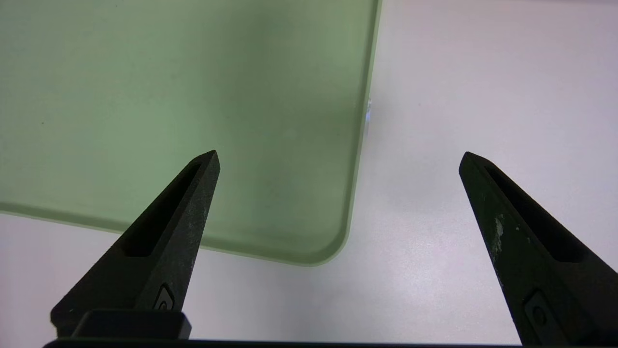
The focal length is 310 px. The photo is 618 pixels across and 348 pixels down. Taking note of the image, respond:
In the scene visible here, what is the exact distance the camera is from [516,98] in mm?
243

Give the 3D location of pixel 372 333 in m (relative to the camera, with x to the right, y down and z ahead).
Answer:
(0.052, 0.134, 0.266)

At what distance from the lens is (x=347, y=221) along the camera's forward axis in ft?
0.85

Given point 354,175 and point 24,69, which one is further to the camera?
point 24,69

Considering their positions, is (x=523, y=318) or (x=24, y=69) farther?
(x=24, y=69)

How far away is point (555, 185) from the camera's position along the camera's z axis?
0.24 meters

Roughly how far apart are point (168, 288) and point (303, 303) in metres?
0.21

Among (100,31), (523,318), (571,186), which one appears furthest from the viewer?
(100,31)

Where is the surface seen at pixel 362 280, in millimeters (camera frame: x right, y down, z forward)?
(43, 88, 264)

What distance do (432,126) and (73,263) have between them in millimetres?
350

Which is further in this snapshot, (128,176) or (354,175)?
(128,176)

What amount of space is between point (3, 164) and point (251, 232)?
25.0cm

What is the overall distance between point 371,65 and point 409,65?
0.099 ft

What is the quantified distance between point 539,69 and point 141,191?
346 mm

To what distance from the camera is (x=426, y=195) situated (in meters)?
0.26

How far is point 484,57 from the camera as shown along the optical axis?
24.4 centimetres

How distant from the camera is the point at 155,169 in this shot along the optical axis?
280 millimetres

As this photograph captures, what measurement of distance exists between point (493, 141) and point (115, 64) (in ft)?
1.08

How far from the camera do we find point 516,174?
0.25m

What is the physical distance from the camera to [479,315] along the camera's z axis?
0.25m

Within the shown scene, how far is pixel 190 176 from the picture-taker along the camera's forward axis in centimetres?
10.2

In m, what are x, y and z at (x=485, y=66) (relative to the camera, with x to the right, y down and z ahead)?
(0.136, -0.086, 0.244)

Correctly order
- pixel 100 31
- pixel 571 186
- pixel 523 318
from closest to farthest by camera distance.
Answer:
pixel 523 318, pixel 571 186, pixel 100 31
